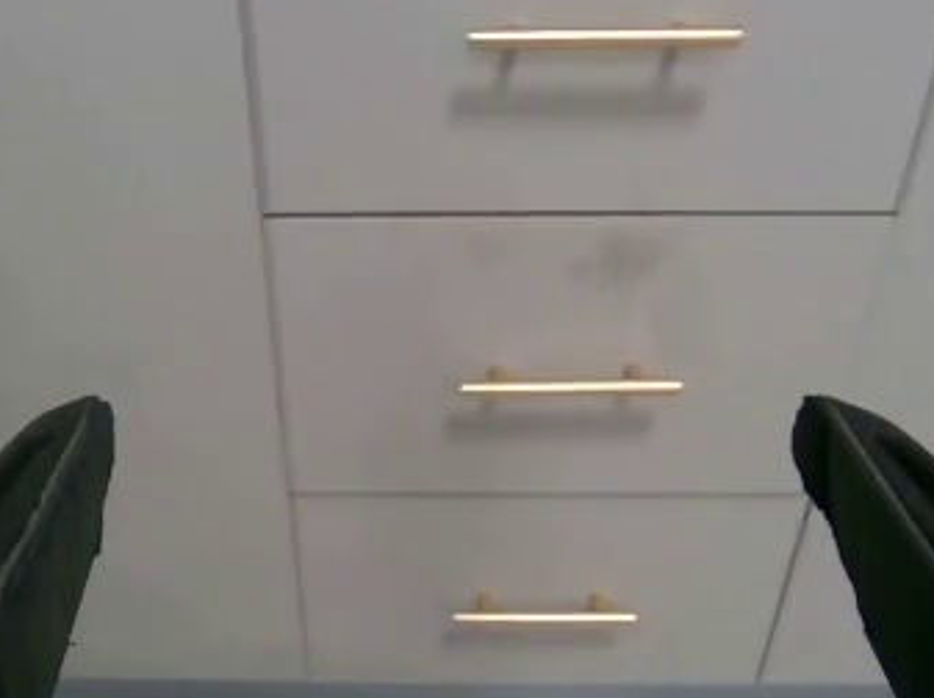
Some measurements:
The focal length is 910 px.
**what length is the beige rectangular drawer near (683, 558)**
0.394m

